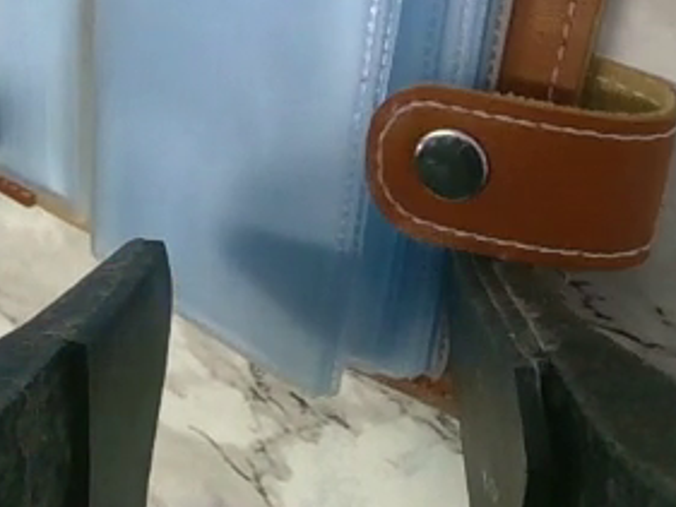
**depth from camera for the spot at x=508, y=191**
about 129mm

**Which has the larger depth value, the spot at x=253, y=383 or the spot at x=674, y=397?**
the spot at x=253, y=383

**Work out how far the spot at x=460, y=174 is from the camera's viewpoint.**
about 129mm

